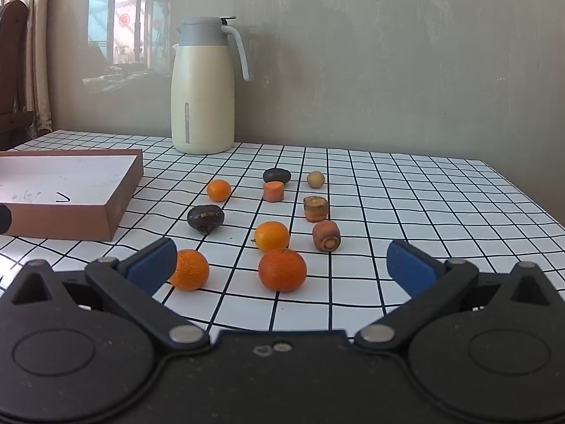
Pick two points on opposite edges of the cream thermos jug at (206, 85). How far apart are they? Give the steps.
Actual span ≈ 12.6 cm
Endpoints: (171, 85), (234, 85)
Span in the image = 234 − 171 = 63 px
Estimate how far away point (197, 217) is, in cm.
35.3
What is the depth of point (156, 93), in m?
0.750
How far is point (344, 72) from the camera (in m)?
0.685
